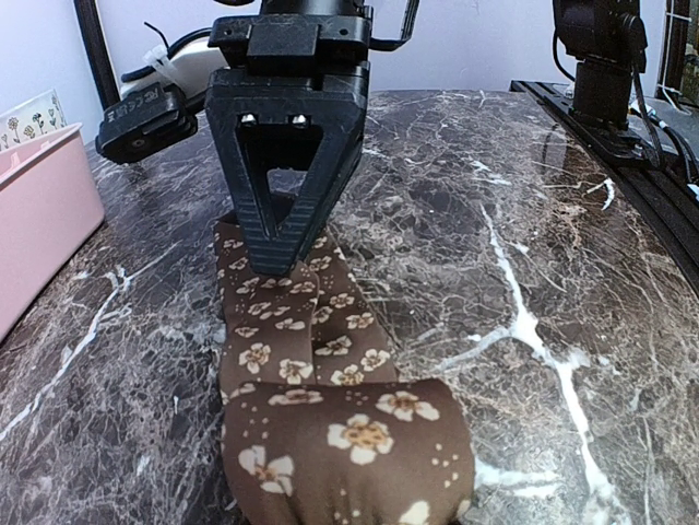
distance from camera to the point at (x=418, y=117)? 36.9 centimetres.
distance from camera to the point at (x=137, y=241)? 24.0 centimetres.
distance from camera to the point at (x=280, y=58)? 12.6 centimetres.
distance from camera to the point at (x=141, y=119)? 15.9 centimetres.
distance from camera to the point at (x=94, y=426)? 12.7 centimetres.
distance from camera to the point at (x=600, y=144)? 26.7 centimetres.
Depth to the point at (x=301, y=121), please. 14.2 centimetres.
